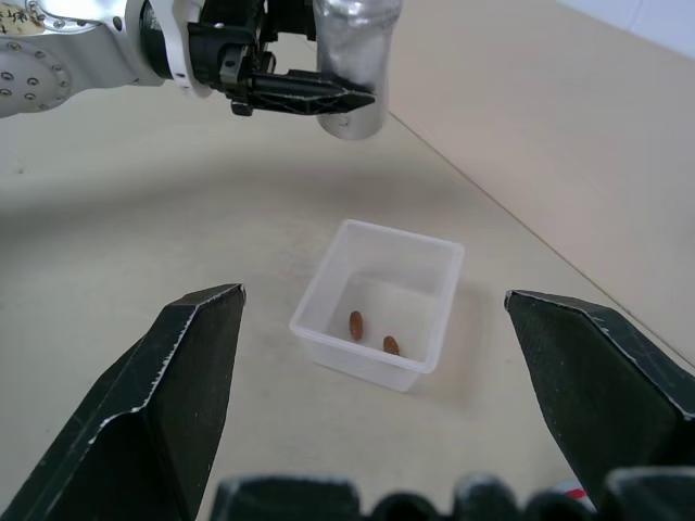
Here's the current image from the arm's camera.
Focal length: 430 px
- Work out which of pixel column 624, row 453 and pixel column 287, row 278 is closer to the camera.
- Pixel column 624, row 453
- Next, the distance between pixel column 324, row 117 and pixel column 287, row 278. Measure in m.
- ~0.114 m
- Estimate the real-world distance between pixel column 624, row 453 and pixel column 397, row 347. Measure in m.
- ~0.201 m
- Camera-to-pixel column 52, row 33 range in m?
- ~0.237 m
- Quick one: depth of pixel column 87, row 29 in m?
- ~0.238 m
- Distance of pixel column 397, row 347 from camera < 0.2 m? (yes/no)
- No
- Estimate the camera's range to pixel column 324, row 117. Measure in m.
- ~0.256 m
- So how far away from us is pixel column 149, row 72 in this picture in m?
- ~0.261 m
